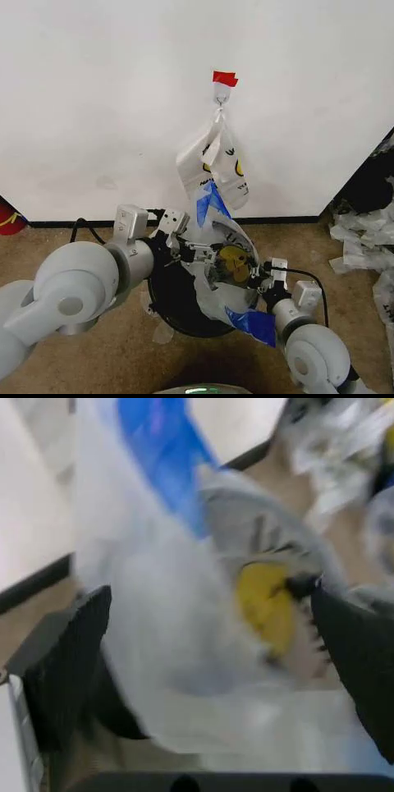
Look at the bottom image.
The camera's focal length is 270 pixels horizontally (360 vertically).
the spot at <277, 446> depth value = 0.848 meters
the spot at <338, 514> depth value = 0.821 meters
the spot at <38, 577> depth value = 0.538 meters
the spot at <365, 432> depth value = 0.789 meters
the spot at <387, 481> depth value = 0.806 meters
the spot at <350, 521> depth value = 0.822 meters
